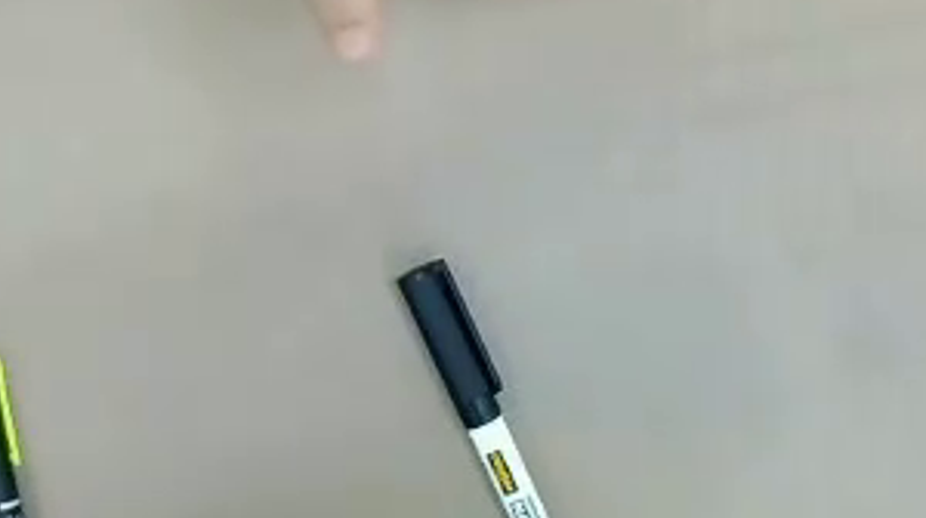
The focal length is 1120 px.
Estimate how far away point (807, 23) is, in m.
0.333
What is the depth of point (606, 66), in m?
0.332
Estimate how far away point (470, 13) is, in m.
0.328
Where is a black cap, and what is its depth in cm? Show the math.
Location: (433, 294)
Opposite edges: (419, 266), (490, 420)
Size in the image = √((490 − 419)² + (420 − 266)²) = 170 px
Real size ≈ 5.1 cm
Distance = focal length × real size / size in the image = 1120 × 5.1 / 170 = 33.6 cm
